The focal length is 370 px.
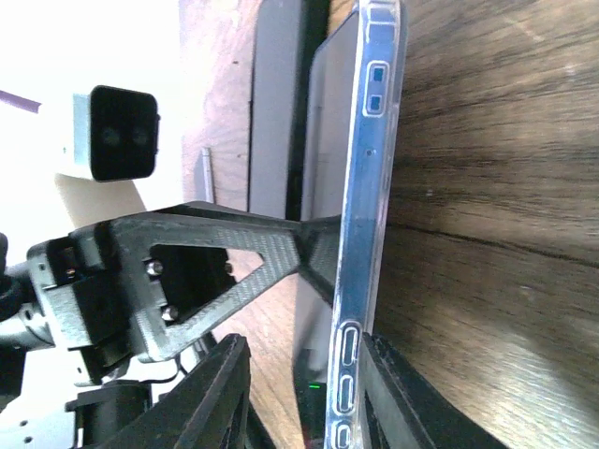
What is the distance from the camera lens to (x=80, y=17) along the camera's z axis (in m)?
0.60

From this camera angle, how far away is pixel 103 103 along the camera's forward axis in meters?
0.16

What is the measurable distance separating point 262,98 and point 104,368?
16.0 centimetres

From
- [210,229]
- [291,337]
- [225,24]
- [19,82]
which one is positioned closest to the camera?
[210,229]

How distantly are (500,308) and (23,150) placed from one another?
0.71 metres

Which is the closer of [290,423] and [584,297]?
[584,297]

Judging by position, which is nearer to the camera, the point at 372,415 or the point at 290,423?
the point at 372,415

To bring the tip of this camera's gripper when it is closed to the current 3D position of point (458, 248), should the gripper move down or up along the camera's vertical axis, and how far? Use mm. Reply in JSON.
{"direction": "up", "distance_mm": 27}

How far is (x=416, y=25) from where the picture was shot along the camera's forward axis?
11.6 centimetres

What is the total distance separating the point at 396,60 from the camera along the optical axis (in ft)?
0.30

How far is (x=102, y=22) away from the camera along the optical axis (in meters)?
0.61

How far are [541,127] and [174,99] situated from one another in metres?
0.68

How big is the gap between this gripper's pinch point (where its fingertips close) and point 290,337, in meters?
0.14

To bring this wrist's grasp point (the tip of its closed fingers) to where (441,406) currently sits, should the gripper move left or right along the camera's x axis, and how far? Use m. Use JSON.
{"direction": "right", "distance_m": 0.022}

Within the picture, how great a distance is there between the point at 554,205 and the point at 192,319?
0.13m

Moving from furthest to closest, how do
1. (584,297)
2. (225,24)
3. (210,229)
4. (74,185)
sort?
(225,24) → (74,185) → (210,229) → (584,297)

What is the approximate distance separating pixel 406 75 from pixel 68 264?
15.1cm

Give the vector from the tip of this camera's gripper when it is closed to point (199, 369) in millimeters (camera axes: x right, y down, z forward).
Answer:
(-21, -6, -23)

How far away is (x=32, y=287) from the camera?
0.18 meters

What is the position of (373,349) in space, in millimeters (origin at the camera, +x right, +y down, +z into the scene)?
(17, 28, 83)

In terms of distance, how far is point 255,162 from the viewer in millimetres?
235

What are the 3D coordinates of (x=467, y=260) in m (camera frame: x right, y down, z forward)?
(0.048, 0.010, 0.103)

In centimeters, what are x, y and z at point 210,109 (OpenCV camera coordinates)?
(-9.7, -12.7, 40.5)

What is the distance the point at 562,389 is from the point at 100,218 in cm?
19.3

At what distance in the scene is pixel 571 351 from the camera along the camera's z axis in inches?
3.13

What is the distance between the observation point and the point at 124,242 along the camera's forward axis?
0.15 m

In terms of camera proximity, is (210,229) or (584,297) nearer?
(584,297)
